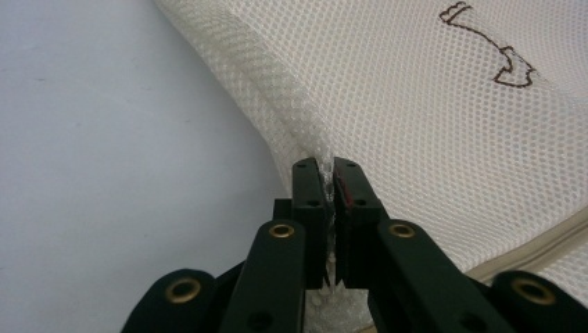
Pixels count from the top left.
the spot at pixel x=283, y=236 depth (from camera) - 2.7in
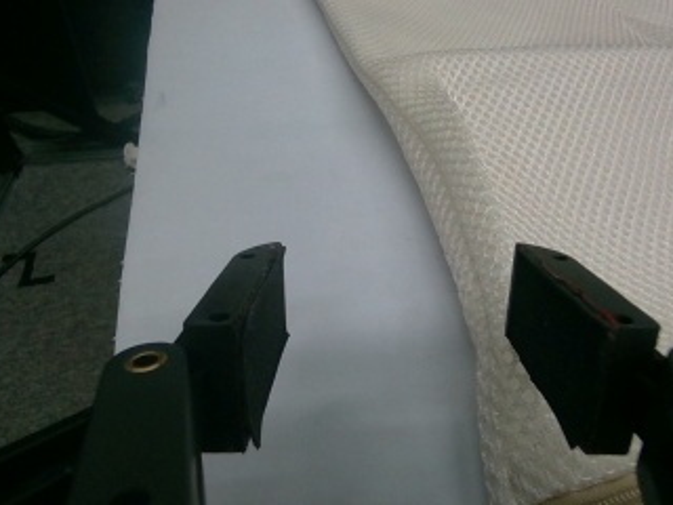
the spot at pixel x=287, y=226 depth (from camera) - 6.5in
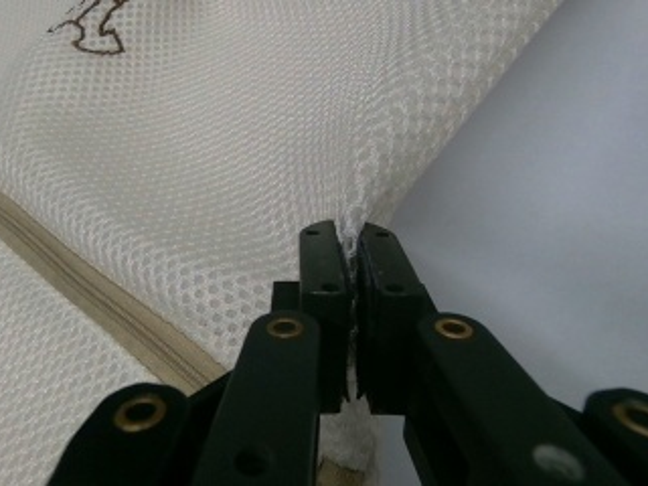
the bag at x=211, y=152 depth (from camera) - 6.7in
